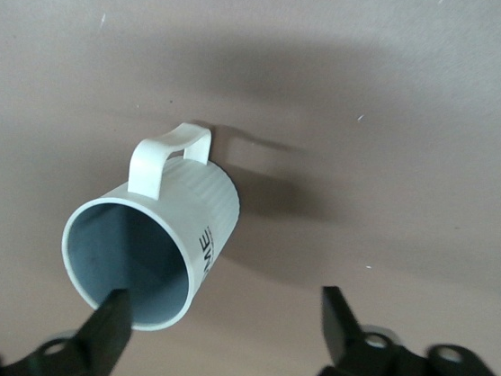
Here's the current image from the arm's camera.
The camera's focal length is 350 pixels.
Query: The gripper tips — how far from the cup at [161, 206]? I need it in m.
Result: Roughly 0.06 meters.
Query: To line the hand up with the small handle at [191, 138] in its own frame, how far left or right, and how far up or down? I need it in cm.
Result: You'd move 3 centimeters to the left and 7 centimeters up.
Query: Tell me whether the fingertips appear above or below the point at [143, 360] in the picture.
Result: The fingertips appear above the point at [143, 360] in the picture.
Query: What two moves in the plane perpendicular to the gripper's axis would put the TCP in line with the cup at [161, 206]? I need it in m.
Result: The sideways and vertical offset from the gripper's axis to the cup at [161, 206] is 0.04 meters to the left and 0.04 meters up.
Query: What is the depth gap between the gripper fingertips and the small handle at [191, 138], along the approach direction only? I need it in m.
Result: Roughly 0.07 meters ahead of the tips.
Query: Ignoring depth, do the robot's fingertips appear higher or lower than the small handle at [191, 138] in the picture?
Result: In the picture, the robot's fingertips appear lower than the small handle at [191, 138].
